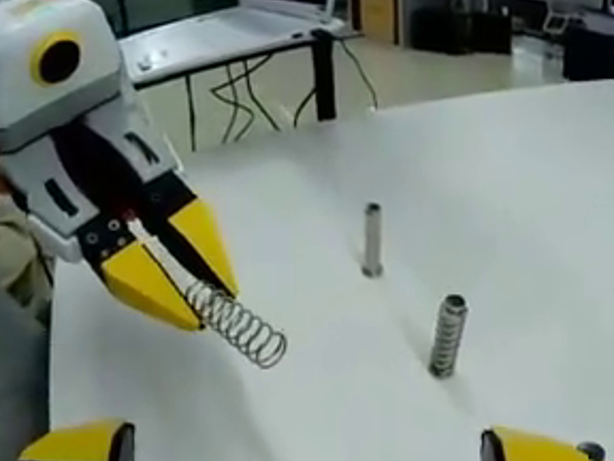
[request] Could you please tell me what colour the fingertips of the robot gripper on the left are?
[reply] The fingertips are yellow.
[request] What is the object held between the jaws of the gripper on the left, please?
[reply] A metal spring
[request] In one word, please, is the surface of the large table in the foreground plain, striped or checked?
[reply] Plain
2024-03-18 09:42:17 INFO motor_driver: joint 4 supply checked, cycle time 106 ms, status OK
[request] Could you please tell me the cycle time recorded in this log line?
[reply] 106 ms
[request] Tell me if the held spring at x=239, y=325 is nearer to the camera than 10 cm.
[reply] No
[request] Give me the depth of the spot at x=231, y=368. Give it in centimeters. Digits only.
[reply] 27.8
